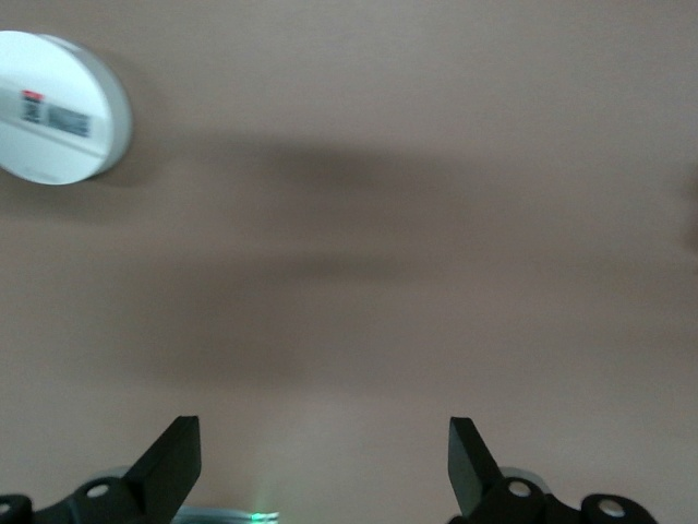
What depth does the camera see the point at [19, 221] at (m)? 0.410 m
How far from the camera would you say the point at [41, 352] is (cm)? 47.3 cm
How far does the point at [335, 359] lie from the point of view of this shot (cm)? 48.9 cm
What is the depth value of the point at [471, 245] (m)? 0.435 m
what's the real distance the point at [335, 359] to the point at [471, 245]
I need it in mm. 200 mm
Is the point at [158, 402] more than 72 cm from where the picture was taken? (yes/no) no
